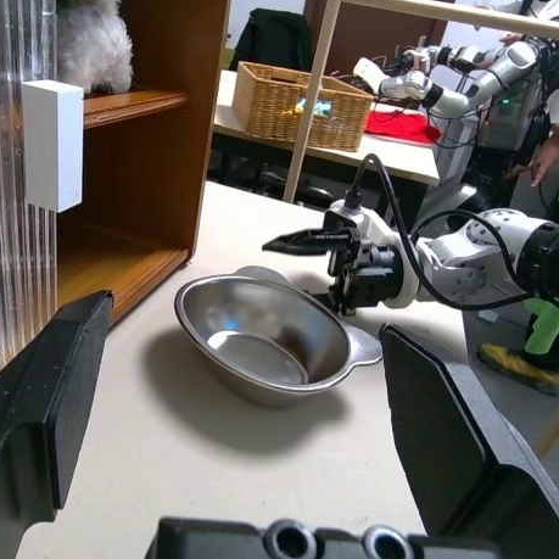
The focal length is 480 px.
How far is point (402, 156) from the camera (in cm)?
107.9
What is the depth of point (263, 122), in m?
1.01
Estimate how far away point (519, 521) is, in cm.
6.7
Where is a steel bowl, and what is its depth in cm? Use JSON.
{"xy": [277, 347], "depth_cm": 40.0}
